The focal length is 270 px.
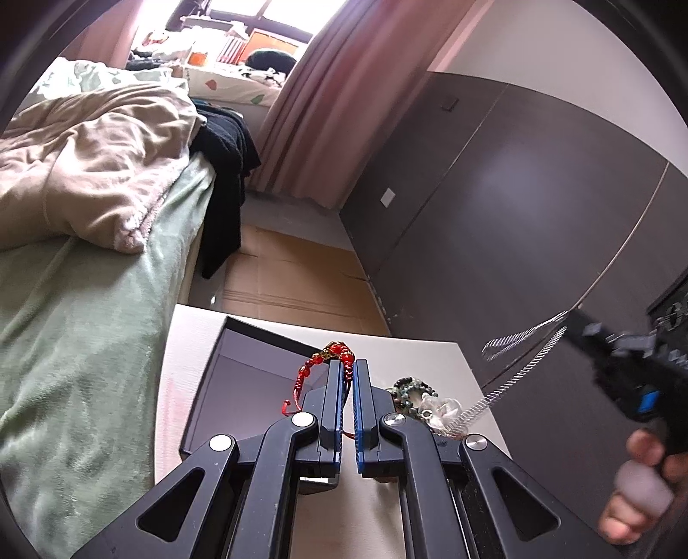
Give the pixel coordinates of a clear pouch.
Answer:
(439,409)

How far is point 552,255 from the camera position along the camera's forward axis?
0.571 metres

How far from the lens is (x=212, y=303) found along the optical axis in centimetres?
79.7

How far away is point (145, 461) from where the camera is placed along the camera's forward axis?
130 millimetres

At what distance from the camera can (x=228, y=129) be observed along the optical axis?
704 mm

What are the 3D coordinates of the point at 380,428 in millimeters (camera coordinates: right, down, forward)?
(11, 40, 75)

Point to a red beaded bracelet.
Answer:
(326, 355)

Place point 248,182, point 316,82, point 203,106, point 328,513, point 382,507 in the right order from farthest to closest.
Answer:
point 248,182
point 316,82
point 203,106
point 382,507
point 328,513

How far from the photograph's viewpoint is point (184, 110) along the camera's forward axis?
42.6 centimetres

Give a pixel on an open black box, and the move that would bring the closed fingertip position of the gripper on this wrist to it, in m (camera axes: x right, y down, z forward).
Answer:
(258, 387), offset (-0.080, 0.047, 0.095)

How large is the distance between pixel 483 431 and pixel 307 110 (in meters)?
1.491

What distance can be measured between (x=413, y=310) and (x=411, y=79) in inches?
51.01

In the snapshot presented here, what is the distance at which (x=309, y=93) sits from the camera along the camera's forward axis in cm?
104.8

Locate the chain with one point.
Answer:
(529, 368)

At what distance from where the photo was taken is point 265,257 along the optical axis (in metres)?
1.085

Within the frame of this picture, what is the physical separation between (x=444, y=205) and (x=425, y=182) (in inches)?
7.28

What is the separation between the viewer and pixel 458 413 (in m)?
0.289

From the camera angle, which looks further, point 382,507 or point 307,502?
point 382,507

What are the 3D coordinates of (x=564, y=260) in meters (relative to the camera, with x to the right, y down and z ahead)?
(0.598, -0.106, 0.538)

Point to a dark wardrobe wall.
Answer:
(516, 215)

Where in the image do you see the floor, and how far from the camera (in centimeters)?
(293, 280), 107.1 centimeters

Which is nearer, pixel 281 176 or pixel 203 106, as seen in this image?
pixel 203 106

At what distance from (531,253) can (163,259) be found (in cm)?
85.9
